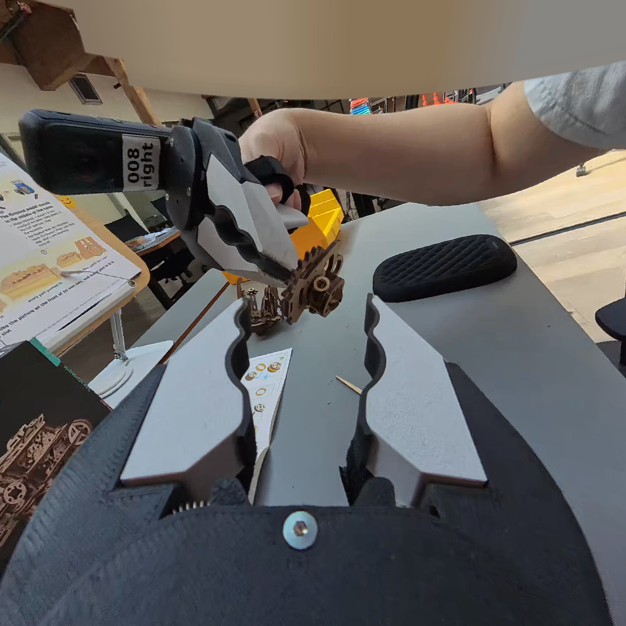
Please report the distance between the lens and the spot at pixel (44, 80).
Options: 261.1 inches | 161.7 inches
161.7 inches
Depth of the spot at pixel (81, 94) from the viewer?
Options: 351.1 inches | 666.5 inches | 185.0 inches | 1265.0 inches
185.0 inches
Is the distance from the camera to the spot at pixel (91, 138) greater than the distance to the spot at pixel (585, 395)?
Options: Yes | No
No
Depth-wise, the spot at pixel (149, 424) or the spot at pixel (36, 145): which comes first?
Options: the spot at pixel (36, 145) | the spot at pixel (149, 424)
the spot at pixel (149, 424)
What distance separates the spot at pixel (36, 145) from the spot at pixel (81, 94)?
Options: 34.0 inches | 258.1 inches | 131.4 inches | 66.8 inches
258.1 inches
